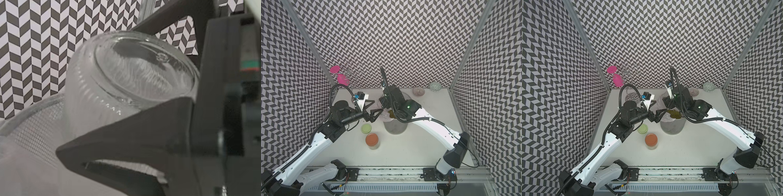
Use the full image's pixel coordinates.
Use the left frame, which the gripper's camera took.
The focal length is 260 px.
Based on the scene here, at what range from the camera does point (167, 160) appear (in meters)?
0.091

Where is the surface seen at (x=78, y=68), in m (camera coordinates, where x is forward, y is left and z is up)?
(0.143, 0.028, 0.015)

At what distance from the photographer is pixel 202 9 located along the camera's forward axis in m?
0.165

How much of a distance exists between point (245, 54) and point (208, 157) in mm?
41

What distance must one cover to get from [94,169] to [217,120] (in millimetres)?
74

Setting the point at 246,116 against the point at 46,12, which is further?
the point at 46,12

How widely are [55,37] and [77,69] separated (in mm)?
489

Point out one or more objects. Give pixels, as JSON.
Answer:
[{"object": "upturned jar", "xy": [126, 84]}]

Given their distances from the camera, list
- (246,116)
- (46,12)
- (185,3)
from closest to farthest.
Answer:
(246,116) < (185,3) < (46,12)

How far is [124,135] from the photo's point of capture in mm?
103

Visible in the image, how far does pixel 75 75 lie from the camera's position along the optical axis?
0.466 feet

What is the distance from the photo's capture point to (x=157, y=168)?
0.320 feet

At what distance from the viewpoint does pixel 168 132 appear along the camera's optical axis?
89mm

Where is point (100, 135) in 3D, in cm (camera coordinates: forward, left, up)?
(11.4, 1.3, -1.6)

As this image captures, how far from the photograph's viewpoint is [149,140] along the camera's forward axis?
0.304 ft

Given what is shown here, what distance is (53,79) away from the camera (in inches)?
25.68

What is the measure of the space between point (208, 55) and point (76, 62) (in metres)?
0.074
